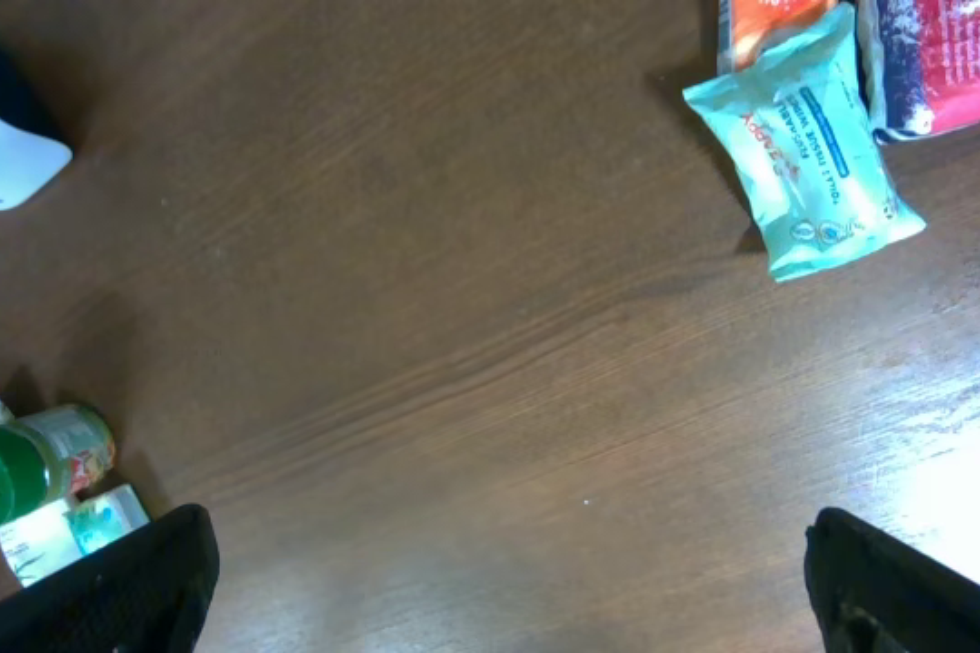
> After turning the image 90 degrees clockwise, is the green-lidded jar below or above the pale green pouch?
above
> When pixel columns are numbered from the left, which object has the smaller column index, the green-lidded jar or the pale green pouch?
the green-lidded jar
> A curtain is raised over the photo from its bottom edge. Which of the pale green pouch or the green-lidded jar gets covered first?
the green-lidded jar
